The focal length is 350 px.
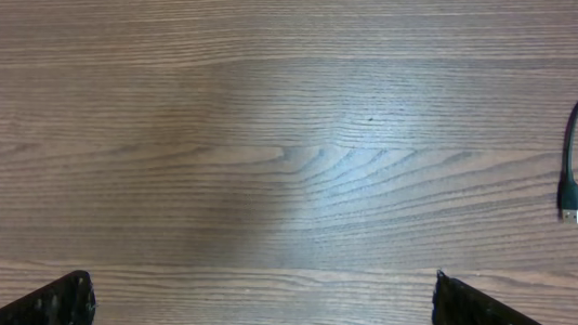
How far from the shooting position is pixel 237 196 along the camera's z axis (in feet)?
1.159

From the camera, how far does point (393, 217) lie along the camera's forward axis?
35.9cm

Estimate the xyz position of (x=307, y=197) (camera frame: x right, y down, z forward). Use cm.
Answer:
(1.8, 3.6, 35.6)

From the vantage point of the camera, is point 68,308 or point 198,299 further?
point 198,299

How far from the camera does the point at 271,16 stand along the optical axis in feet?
1.156

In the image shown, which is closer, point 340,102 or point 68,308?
point 68,308

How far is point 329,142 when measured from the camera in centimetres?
35.6

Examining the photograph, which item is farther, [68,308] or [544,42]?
[544,42]

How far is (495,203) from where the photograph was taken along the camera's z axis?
363mm

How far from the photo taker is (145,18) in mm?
348

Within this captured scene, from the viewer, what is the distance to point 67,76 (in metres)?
0.345

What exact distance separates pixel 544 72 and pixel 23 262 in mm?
566

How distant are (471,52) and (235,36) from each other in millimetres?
236

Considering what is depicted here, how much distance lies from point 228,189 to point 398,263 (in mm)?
188

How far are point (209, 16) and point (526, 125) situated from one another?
0.335 meters

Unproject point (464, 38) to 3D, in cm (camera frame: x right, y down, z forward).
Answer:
(17.4, -12.3, 36.0)

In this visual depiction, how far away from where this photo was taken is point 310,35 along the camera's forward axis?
1.161ft

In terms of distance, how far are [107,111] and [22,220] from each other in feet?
0.478

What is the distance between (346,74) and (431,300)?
24.5 cm

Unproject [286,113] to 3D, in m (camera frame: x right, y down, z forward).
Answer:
(-0.003, -0.049, 0.354)

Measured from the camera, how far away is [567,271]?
36.7 cm
